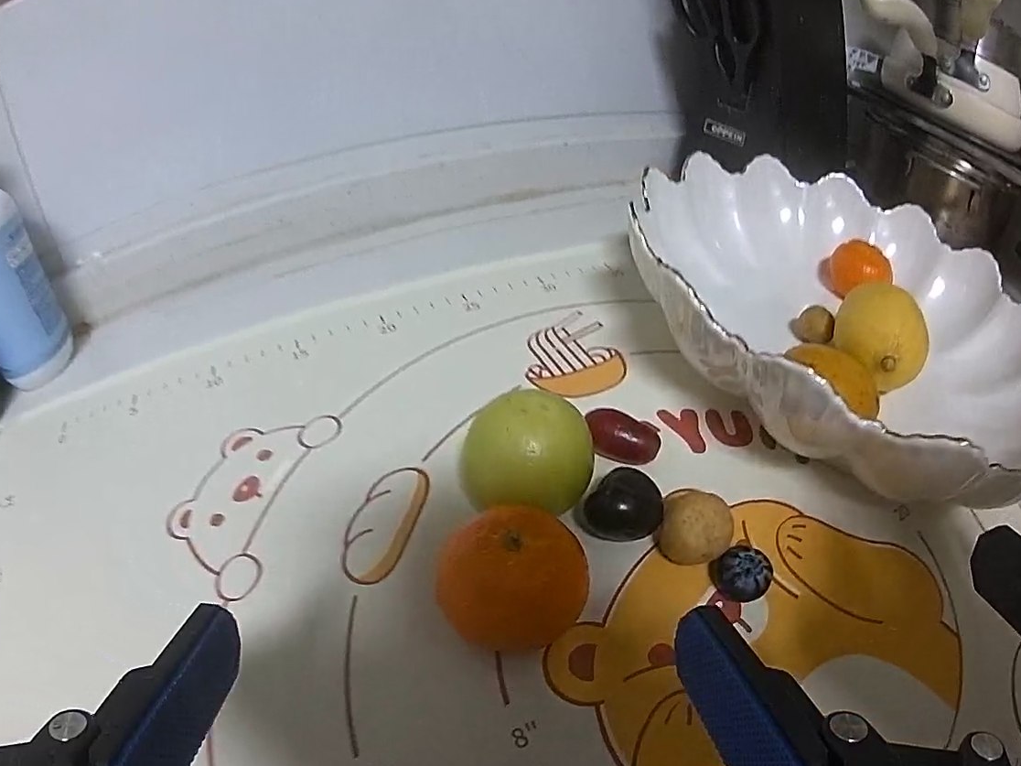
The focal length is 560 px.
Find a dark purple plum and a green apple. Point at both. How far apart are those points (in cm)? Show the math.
Dark purple plum: pixel (622, 506), depth ~ 18.7 cm
Green apple: pixel (526, 451), depth ~ 18.4 cm
Offset in the image plane ~ 3.9 cm
Depth offset = 18.7 - 18.4 = 0.3 cm
Distance = sqrt(offset in the image plane**2 + depth offset**2) = sqrt(3.9**2 + 0.3**2) = 3.9 cm
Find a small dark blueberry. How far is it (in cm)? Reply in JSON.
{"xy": [741, 570], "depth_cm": 17.3}
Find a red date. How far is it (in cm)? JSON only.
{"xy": [622, 434], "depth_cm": 21.8}
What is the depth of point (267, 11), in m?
0.262
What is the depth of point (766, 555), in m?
0.177
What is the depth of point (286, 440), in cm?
24.7
